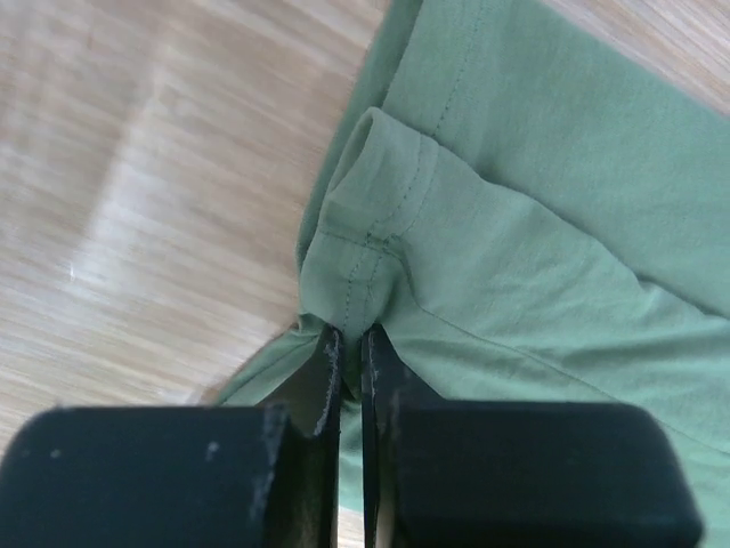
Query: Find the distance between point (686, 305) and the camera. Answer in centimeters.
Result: About 16.2 centimeters.
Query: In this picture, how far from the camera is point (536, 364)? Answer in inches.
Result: I'd estimate 6.5 inches.
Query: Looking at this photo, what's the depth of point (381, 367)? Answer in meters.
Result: It's roughly 0.103 meters from the lens.
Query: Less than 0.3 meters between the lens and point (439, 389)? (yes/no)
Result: Yes.
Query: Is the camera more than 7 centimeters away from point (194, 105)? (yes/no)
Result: Yes.
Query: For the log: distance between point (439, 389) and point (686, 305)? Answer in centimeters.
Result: Roughly 9.5 centimeters in a straight line.
